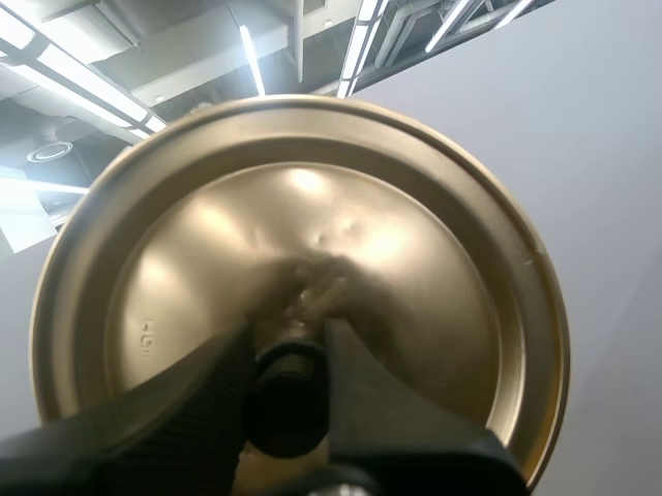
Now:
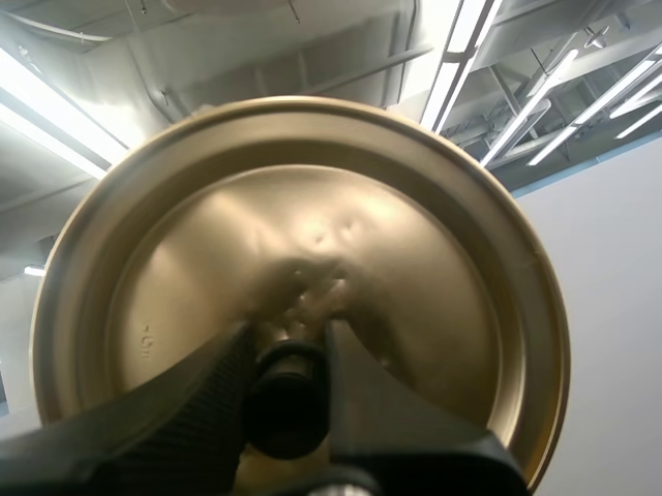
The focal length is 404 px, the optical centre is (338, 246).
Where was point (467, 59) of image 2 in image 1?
out of view
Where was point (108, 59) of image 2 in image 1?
out of view
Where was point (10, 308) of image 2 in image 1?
out of view
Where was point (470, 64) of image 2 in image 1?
out of view
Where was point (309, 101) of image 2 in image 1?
moved
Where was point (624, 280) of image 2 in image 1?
[576, 135]
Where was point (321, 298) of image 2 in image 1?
moved
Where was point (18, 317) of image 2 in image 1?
out of view
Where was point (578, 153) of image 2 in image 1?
hidden
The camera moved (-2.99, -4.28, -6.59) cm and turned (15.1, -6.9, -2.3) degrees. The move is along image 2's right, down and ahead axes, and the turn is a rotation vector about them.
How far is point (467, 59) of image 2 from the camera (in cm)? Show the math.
Same point in image 1: out of view, so can't triangulate
Estimated depth ≈ 213.4 cm
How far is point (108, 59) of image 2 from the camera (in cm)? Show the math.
Same point in image 1: out of view, so can't triangulate
Estimated depth ≈ 159.5 cm
